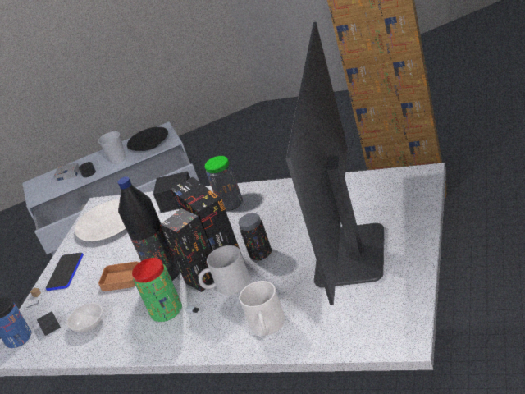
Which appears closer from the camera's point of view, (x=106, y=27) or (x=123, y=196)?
(x=123, y=196)

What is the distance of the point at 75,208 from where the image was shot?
10.515 feet

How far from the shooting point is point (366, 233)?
2040mm

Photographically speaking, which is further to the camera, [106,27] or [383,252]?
[106,27]

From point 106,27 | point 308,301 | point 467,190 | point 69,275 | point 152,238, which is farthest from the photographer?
point 106,27

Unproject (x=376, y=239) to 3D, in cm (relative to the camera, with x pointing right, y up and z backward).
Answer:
(28.6, -10.6, -201.0)

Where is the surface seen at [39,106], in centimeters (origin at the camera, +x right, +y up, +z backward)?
(-116.7, 47.5, -419.0)

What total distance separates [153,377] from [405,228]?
1.385 m

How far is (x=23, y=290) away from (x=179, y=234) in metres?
2.013

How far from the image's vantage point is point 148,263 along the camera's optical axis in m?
1.949

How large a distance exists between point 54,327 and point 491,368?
4.658ft

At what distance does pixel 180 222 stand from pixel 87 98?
8.137ft

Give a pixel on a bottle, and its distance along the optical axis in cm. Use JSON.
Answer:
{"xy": [144, 226], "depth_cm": 200.9}

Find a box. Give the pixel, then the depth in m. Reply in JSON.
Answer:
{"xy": [189, 246], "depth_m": 1.971}

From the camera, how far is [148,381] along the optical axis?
118.12 inches

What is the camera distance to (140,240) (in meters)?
2.028

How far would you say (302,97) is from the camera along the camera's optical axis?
167.5cm

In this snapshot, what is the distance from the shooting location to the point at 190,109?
4.489m

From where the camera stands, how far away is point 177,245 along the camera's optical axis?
1.975m
